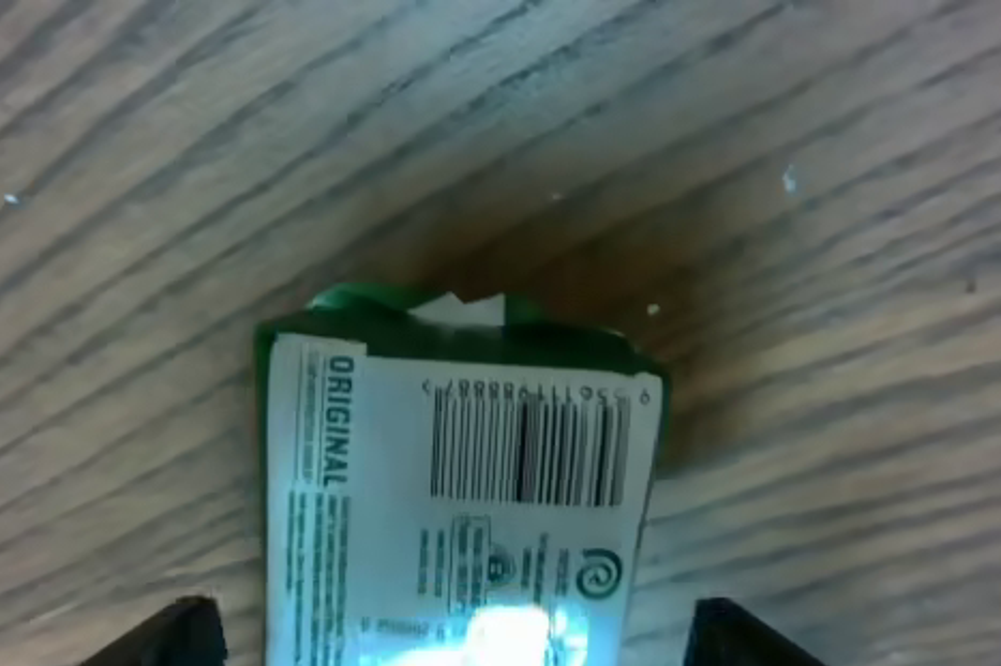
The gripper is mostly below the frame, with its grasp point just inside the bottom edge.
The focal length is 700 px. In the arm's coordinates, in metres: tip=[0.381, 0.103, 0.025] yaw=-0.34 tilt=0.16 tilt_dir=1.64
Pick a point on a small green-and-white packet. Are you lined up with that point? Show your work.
Small green-and-white packet: at (451, 545)
Where the gripper would land: (442, 637)
Error right in the image ≈ 0.002 m
Error up in the image ≈ 0.016 m
Image right, in the arm's axes = (cos(yaw), sin(yaw)) = (cos(-0.34), sin(-0.34)) = (0.943, -0.333)
Image up, in the arm's axes = (-sin(yaw), cos(yaw)) = (0.333, 0.943)
Move = error right × image right + error up × image up = 0.002 × (0.943, -0.333) + 0.016 × (0.333, 0.943) = (0.007, 0.014) m
Goal = tip + move = (0.381, 0.103) + (0.007, 0.014) = (0.388, 0.117) m
Length of the move = √(0.007² + 0.014²) = 0.016 m
Lined up (within 0.02 m)? 0.016 < 0.02, so yes
